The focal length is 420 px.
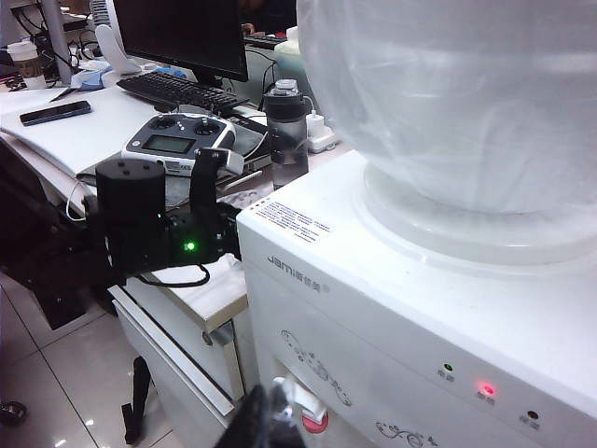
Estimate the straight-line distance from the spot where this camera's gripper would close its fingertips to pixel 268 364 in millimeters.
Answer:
358

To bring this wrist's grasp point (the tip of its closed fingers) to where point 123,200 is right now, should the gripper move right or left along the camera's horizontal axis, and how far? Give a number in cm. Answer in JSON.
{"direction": "left", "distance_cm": 15.5}

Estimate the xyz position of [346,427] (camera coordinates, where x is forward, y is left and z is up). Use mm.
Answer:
(390, -39, -187)

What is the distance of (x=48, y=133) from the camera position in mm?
1018

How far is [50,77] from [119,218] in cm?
137.9

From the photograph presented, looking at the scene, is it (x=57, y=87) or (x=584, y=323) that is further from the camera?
(x=57, y=87)

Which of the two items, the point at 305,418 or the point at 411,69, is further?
the point at 305,418

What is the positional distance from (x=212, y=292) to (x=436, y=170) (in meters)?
0.410

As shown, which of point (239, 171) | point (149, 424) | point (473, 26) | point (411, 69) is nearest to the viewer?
point (473, 26)

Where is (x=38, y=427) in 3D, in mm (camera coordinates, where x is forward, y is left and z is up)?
(1294, 811, -624)

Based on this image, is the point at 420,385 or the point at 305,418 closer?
the point at 420,385

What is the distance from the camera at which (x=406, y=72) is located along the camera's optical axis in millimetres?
222

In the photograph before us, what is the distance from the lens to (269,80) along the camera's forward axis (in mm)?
1115

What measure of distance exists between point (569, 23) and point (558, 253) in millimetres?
157

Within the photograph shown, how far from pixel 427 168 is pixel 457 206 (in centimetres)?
6.1

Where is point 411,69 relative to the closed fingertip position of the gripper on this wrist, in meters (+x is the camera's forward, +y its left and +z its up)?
(0.124, -0.065, 0.116)

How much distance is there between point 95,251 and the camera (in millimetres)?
395

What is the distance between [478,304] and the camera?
0.262 meters

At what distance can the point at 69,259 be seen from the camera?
384 mm

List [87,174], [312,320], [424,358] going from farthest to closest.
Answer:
[87,174]
[312,320]
[424,358]

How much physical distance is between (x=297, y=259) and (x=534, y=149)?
0.571 feet

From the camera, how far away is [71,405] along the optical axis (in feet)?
4.436

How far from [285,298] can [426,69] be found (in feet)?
0.701

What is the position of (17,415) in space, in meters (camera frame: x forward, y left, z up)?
(1.302, 0.884, -0.595)

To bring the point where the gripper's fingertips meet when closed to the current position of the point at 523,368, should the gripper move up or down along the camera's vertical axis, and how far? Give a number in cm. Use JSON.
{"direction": "down", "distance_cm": 4.0}

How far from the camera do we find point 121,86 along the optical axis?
120.5cm

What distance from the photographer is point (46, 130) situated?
3.427 ft
